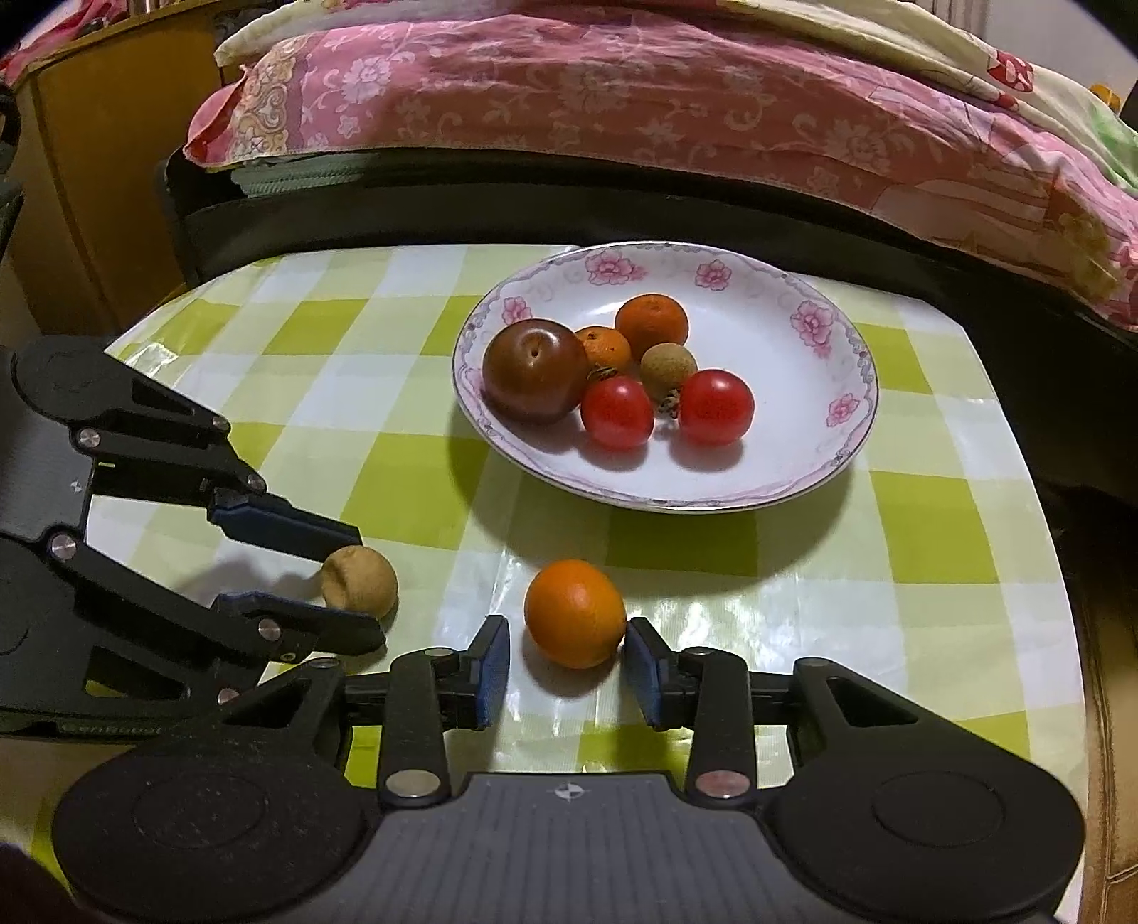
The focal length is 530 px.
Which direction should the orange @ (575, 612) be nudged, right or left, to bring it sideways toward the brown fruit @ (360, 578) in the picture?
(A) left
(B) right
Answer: (A)
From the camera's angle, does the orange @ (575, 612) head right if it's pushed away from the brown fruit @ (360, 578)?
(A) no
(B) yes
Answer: (B)
